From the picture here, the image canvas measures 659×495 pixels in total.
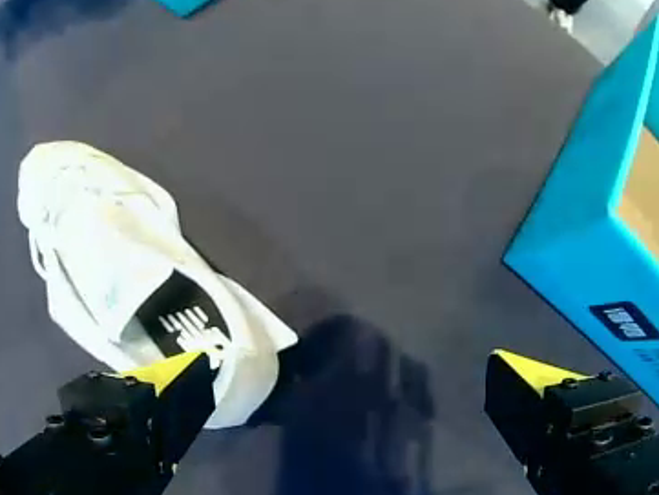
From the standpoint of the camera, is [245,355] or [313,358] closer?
[245,355]

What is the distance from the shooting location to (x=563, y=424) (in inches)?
2.69

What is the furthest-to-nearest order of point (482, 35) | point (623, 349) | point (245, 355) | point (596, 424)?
point (482, 35) → point (623, 349) → point (245, 355) → point (596, 424)

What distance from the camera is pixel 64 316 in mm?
188

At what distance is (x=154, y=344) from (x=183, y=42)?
0.984ft

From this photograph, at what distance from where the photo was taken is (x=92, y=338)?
0.193 m

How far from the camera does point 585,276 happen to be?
0.779 feet

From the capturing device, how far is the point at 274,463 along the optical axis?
27.3 cm

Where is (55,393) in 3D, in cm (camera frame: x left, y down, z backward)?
(25.2, 13.9, -26.9)

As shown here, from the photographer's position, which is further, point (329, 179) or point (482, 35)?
point (482, 35)

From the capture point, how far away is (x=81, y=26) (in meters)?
0.341

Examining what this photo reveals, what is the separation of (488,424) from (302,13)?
1.445ft

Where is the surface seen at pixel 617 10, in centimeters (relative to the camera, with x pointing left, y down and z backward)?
(-171.0, -138.5, -147.0)

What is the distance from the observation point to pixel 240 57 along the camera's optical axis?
34.0cm

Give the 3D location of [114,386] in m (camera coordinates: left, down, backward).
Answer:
(0.054, 0.036, -0.081)

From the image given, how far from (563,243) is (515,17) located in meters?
0.329

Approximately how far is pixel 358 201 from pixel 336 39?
0.578 ft

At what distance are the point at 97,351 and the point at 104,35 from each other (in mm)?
357

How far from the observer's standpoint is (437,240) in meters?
0.315

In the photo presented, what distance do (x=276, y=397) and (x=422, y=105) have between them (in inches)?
11.41

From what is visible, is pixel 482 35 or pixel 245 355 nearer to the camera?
pixel 245 355

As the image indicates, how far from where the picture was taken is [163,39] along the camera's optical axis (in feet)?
1.116

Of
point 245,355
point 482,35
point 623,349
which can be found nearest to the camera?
point 245,355
